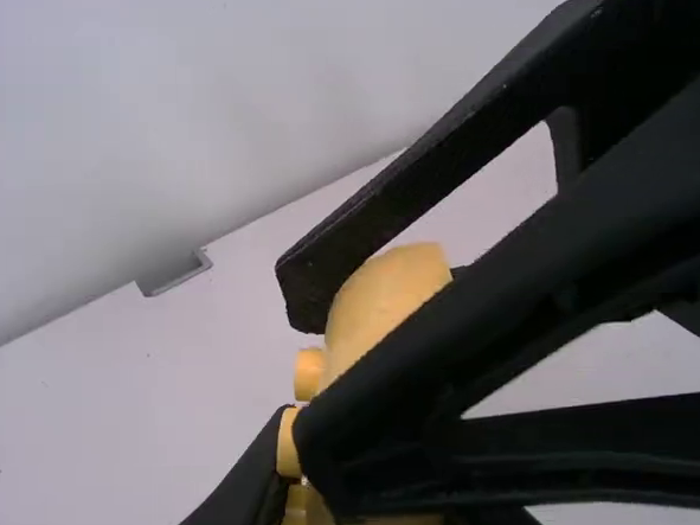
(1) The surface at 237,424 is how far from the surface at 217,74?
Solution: 28.7 cm or so.
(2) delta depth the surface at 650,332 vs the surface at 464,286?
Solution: That's about 32.6 cm.
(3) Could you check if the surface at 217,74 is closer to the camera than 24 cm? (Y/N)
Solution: N
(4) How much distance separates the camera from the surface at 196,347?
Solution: About 37.6 cm from the camera.
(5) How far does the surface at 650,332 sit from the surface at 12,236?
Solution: Best guess: 52.0 cm.
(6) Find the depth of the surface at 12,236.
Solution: Looks like 36.8 cm.
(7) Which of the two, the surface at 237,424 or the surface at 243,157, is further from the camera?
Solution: Looks like the surface at 243,157.
